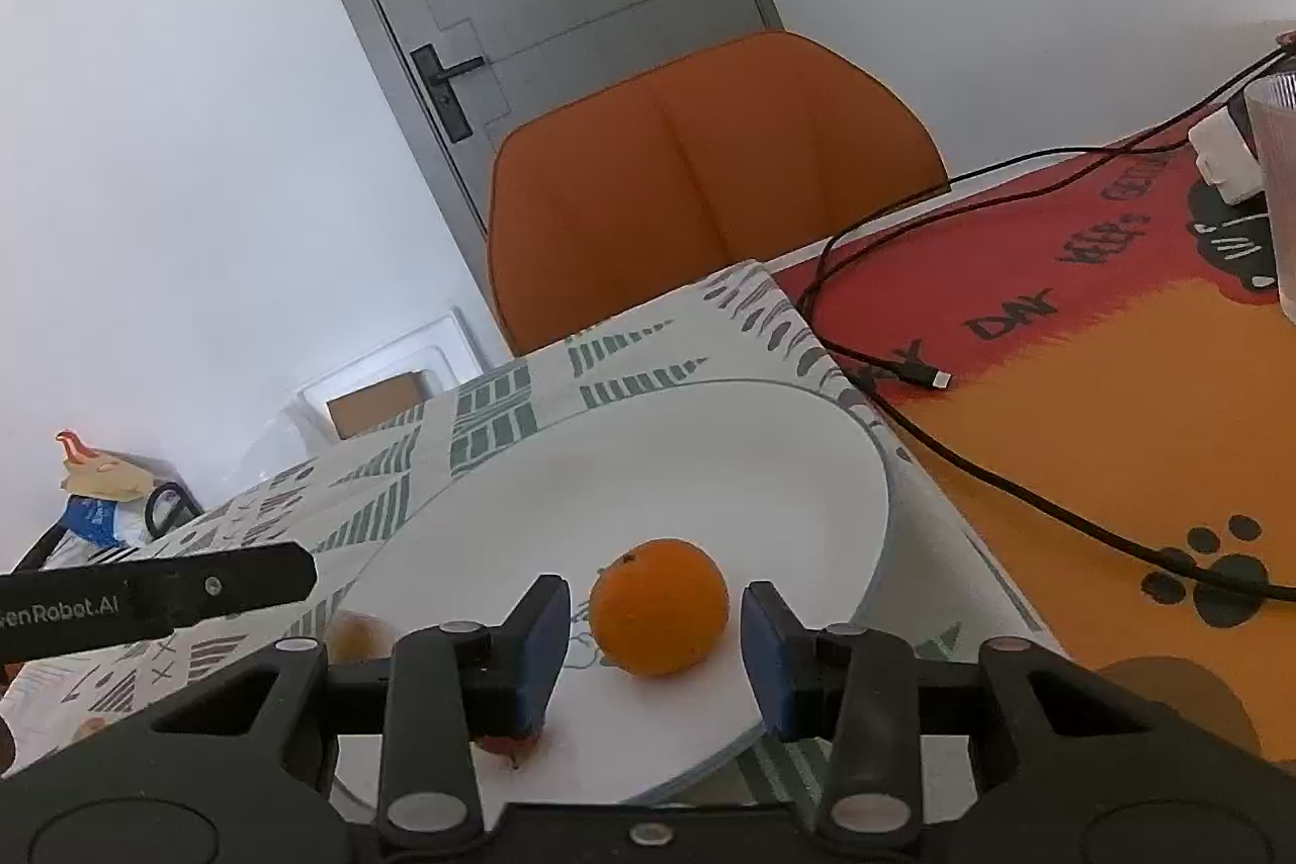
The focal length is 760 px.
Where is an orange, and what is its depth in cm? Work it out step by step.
Pixel: (658, 607)
Edge pixels: (593, 639), (724, 581)
Apparent span = √((724 − 593)² + (639 − 581)²) = 143 px
True span ≈ 4.3 cm
Distance = focal length × true span / apparent span = 760 × 4.3 / 143 = 22.9 cm
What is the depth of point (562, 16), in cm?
151.0
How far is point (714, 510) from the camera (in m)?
0.28
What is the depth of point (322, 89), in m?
1.49
